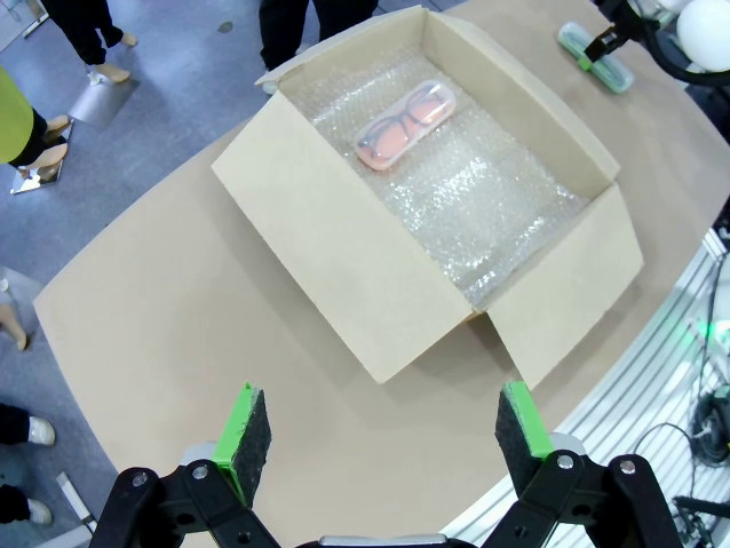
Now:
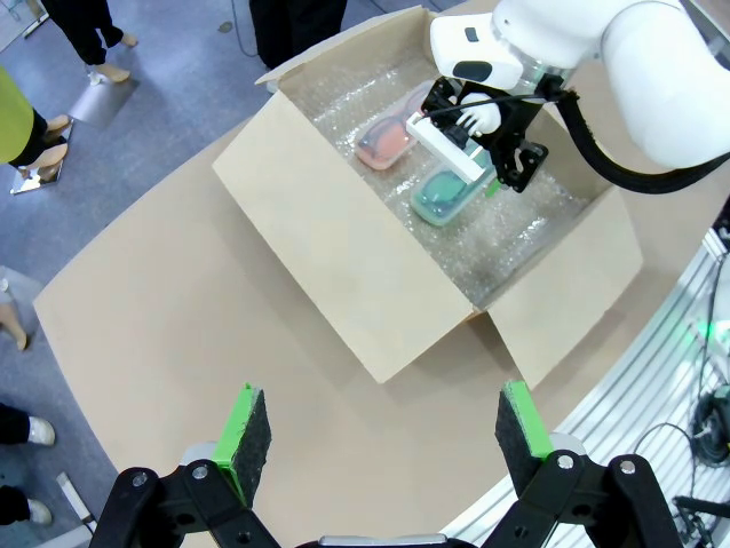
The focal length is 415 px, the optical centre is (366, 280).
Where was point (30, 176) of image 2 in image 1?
[30, 176]
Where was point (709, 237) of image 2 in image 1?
[709, 237]
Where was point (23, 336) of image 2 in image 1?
[23, 336]
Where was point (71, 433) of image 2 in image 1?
[71, 432]
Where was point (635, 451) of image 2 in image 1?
[635, 451]
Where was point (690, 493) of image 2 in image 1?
[690, 493]
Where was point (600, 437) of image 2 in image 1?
[600, 437]
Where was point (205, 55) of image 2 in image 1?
[205, 55]
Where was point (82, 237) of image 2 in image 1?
[82, 237]
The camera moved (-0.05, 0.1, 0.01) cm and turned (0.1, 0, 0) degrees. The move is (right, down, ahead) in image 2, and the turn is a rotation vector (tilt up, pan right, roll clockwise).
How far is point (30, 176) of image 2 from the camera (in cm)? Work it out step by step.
In image 1: (30, 176)
Lens distortion: too large to triangulate
Depth ≈ 151.1 cm
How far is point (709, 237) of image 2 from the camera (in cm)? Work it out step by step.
In image 1: (709, 237)
Lens distortion: too large to triangulate
Depth ≈ 69.2 cm
